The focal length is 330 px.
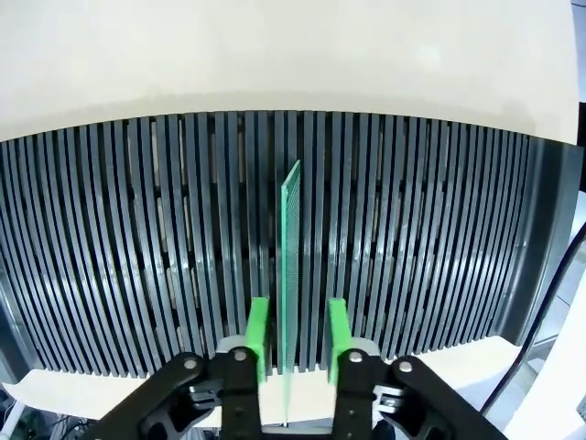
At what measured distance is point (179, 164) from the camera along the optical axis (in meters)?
0.166

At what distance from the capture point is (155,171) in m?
0.168

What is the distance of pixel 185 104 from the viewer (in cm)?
17.6

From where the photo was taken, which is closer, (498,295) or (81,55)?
(81,55)

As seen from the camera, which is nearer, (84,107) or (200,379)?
(200,379)

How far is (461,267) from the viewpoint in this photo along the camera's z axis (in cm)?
21.7

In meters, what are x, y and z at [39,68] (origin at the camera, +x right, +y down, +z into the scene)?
(-0.164, -0.104, 0.148)

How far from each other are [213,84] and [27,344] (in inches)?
9.22

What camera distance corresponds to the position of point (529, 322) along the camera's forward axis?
0.223 meters

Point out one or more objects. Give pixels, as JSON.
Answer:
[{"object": "single green BCB", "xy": [290, 239]}]

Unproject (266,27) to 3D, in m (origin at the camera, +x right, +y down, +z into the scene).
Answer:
(-0.015, -0.118, 0.168)

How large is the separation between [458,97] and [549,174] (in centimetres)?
9.4

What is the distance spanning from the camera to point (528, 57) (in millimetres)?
194

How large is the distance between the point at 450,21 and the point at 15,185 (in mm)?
308

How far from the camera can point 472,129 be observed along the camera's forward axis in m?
0.184

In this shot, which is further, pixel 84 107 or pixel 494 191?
pixel 494 191

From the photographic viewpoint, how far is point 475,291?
0.751 feet

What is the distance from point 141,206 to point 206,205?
37 millimetres
